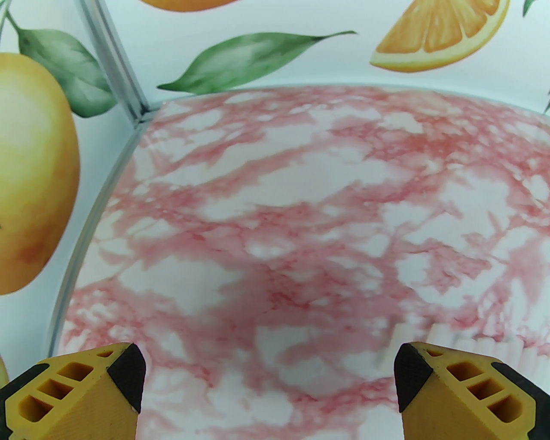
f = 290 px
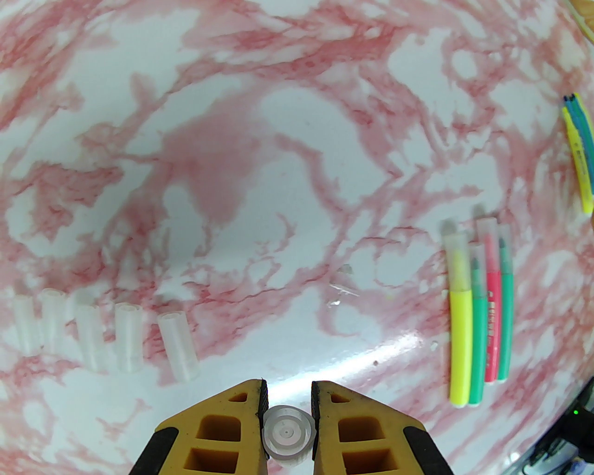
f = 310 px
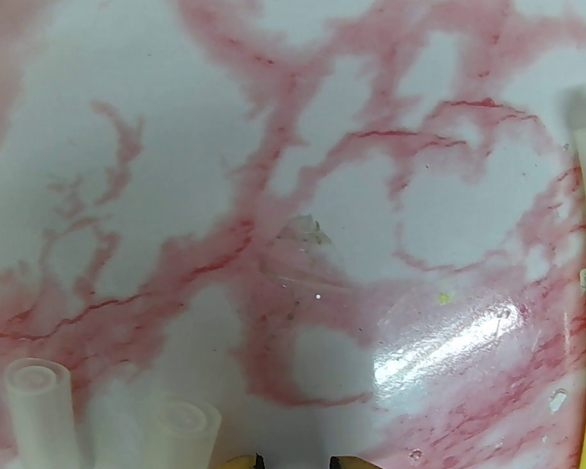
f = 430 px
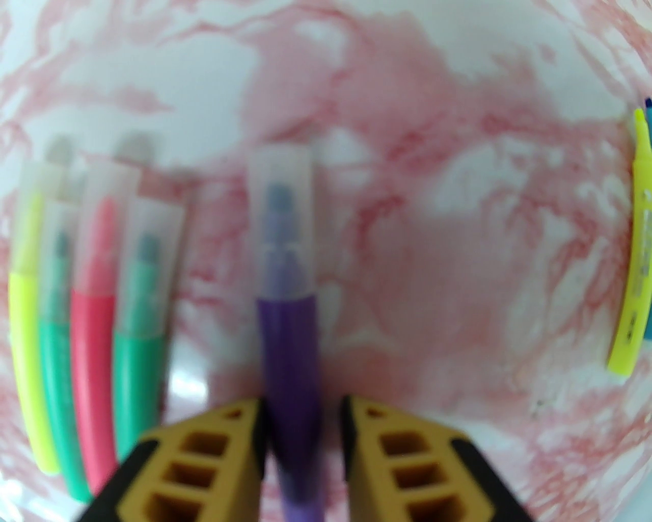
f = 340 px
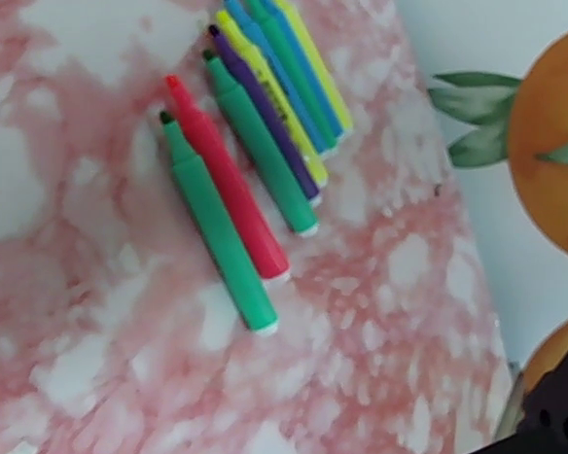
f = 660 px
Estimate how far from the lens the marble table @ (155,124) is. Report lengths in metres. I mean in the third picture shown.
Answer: 0.075 m
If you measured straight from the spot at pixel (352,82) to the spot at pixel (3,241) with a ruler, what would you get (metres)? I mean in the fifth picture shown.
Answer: 0.337 m
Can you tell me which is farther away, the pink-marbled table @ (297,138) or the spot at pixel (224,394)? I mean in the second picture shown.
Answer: The pink-marbled table @ (297,138)
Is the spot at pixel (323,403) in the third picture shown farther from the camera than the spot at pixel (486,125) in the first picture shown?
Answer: No
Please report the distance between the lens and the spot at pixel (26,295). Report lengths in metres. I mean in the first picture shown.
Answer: 0.242 m
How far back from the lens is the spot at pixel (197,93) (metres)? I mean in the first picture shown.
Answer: 0.423 m
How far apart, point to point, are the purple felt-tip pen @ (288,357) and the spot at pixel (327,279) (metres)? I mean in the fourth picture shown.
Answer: 0.023 m
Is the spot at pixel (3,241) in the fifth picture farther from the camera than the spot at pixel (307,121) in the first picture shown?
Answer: No
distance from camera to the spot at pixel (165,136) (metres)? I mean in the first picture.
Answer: 0.343 m
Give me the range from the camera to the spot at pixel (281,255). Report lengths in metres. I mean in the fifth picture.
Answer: 0.348 m
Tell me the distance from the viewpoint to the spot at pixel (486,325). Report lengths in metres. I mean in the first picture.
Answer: 0.158 m
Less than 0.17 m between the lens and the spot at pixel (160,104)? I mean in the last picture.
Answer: No
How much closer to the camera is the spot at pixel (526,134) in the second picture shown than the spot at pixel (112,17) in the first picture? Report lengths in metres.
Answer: 0.108 m
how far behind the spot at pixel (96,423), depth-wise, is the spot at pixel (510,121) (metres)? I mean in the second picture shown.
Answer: 0.042 m
